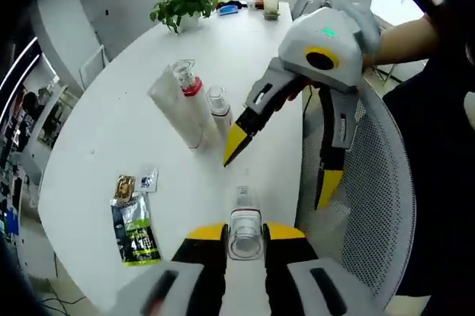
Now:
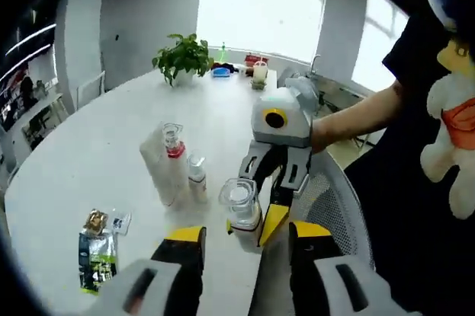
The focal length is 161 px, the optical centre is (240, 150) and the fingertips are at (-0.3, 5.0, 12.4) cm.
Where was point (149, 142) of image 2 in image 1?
[159, 85]
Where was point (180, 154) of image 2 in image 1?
[197, 90]
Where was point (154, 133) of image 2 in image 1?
[163, 75]
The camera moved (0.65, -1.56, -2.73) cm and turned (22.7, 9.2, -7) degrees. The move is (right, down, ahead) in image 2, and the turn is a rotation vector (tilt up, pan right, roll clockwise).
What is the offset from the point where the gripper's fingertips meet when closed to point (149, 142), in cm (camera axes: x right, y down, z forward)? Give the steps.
Match in image 1: (159, 85)
Lens distortion: too large to triangulate
Depth ≈ 20.0 cm
Right of the camera ≈ -12.8 cm
Down from the camera ≈ -1.1 cm
From the fingertips = (right, down, depth) − fingertips = (-12.8, -1.1, 20.0) − (-0.3, 5.0, 12.4) = (-12.5, -6.1, 7.6) cm
Between the fingers? no
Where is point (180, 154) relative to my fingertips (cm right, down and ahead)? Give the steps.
Match in image 1: (197, 90)
Lens distortion: small
Corrected for the turn = (197, 90) rotated by (-22.7, -9.2, 7) degrees = (176, 149)
Parallax in y = 149 − 154 = -5 px, too small to triangulate
Depth ≈ 27.9 cm
Right of the camera ≈ -10.9 cm
Down from the camera ≈ 0.6 cm
From the fingertips = (right, down, depth) − fingertips = (-10.9, 0.6, 27.9) − (-0.3, 5.0, 12.4) = (-10.6, -4.4, 15.5) cm
Between the fingers? no
